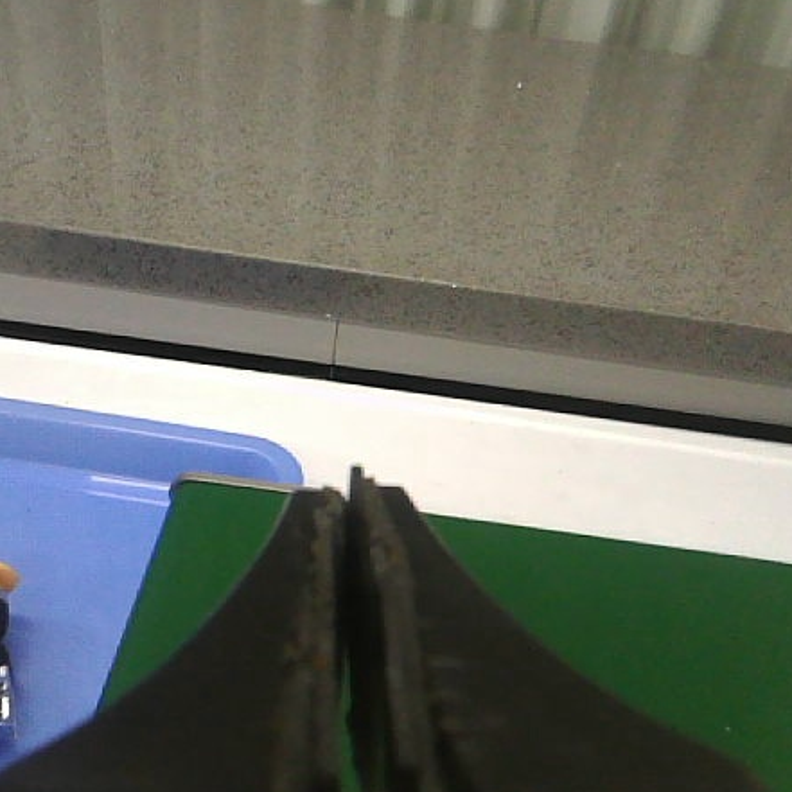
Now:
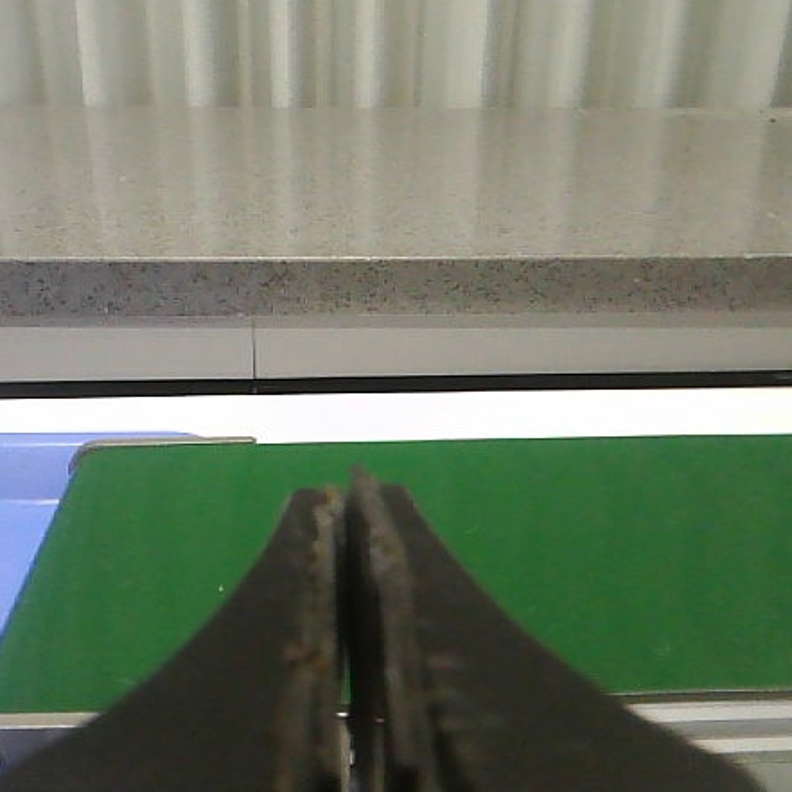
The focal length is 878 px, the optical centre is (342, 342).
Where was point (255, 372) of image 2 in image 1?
[334, 359]
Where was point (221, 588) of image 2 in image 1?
hidden
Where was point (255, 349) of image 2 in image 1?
[337, 338]
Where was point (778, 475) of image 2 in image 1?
[780, 613]
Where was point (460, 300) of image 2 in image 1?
[534, 333]
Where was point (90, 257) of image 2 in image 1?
[198, 247]
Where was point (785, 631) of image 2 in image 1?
hidden
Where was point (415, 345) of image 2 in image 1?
[485, 362]
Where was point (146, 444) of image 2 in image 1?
[235, 484]
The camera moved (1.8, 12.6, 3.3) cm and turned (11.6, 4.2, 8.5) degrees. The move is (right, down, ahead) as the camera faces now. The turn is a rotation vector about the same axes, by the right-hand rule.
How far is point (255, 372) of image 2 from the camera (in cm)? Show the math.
Match in image 1: (334, 359)
Lens distortion: small
With the camera's turn undone = (334, 359) rotated by (-11.6, -4.2, -8.5) degrees = (285, 546)
Disparity in y = 546 - 372 = 174 px
Pixels from centre = 546 - 342 = 204 px
Depth = (focal length * move down - pixels from centre * move ahead) / disparity = (878 * 12.6 - 204 * 3.3) / 174 = (11062.8 - 673.2) / 174 = 10389.6 / 174 = 59.7 cm
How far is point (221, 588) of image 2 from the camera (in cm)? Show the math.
Match in image 1: hidden, so can't triangulate
Depth by eye ~ 31.6 cm
